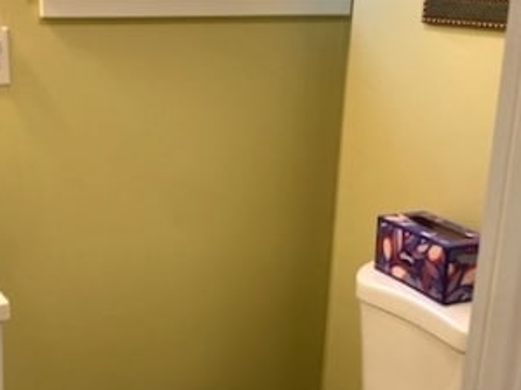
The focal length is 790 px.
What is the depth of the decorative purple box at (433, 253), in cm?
164.6
